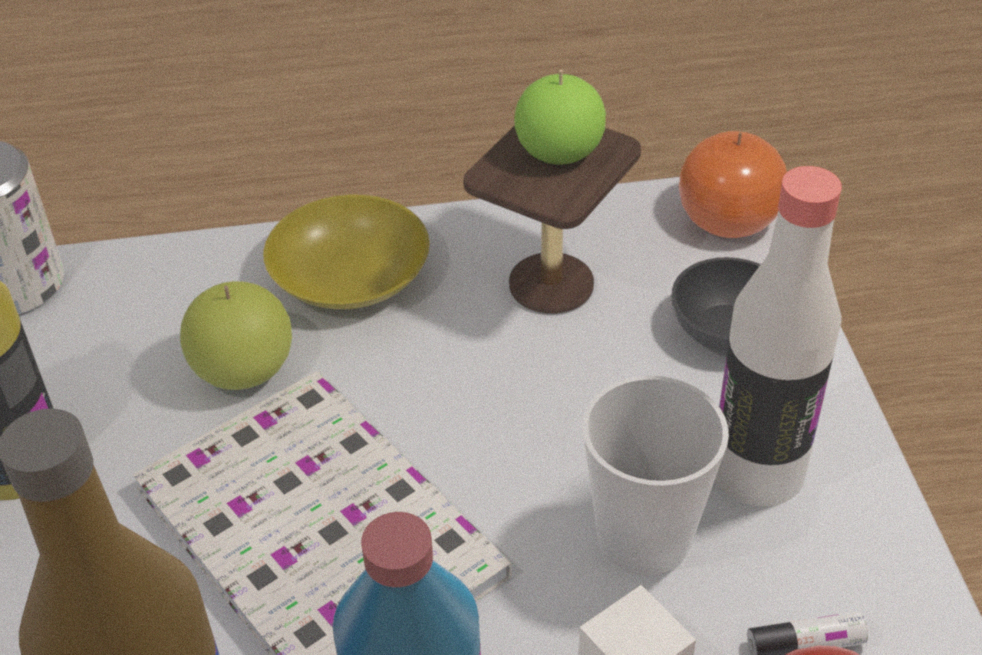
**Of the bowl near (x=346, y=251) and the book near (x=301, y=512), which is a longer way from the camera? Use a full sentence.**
Of the bowl near (x=346, y=251) and the book near (x=301, y=512), the one sitting further away is the bowl.

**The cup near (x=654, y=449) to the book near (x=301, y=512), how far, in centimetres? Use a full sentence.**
The cup near (x=654, y=449) and the book near (x=301, y=512) sit about 21.8 cm from each other.

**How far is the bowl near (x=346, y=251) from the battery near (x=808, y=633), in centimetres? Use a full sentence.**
As the crow flies, the bowl near (x=346, y=251) to the battery near (x=808, y=633) is 45.0 cm.

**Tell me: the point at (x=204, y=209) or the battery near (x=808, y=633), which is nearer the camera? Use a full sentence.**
Of the battery near (x=808, y=633) and the point at (x=204, y=209), the one nearer the lens is the battery near (x=808, y=633).

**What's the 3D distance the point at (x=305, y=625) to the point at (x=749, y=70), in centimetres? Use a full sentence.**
Measured point to point, the point at (x=305, y=625) and the point at (x=749, y=70) are 175.8 cm apart.

